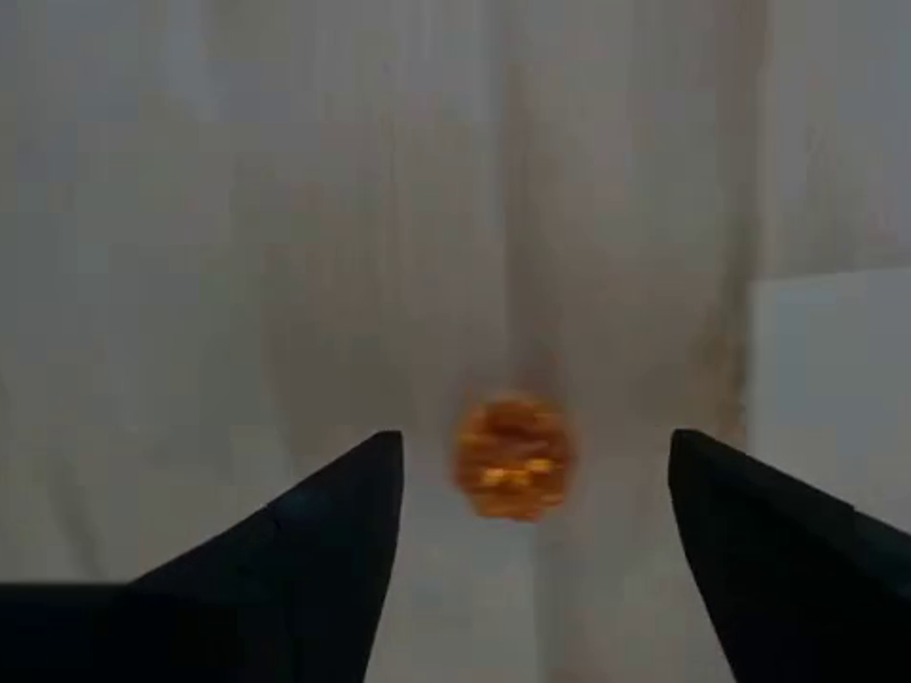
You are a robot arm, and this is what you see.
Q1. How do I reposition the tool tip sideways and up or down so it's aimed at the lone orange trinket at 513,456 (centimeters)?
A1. 0.4 cm to the left, 0.4 cm down

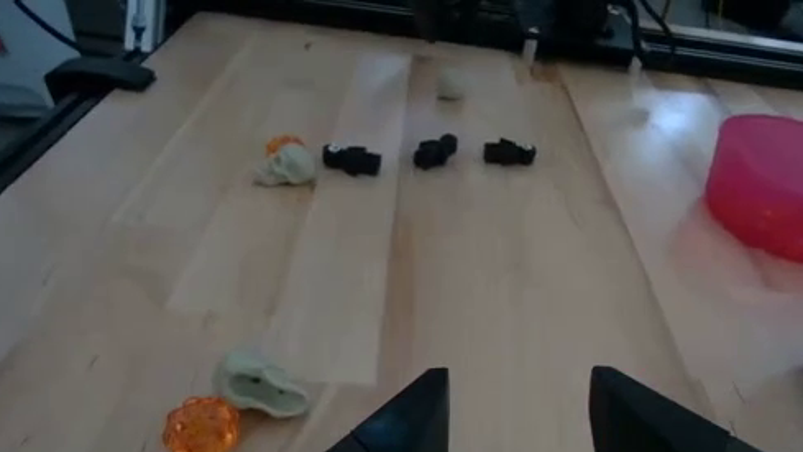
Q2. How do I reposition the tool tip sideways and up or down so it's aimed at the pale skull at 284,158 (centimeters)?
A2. 11.3 cm to the left, 2.3 cm up

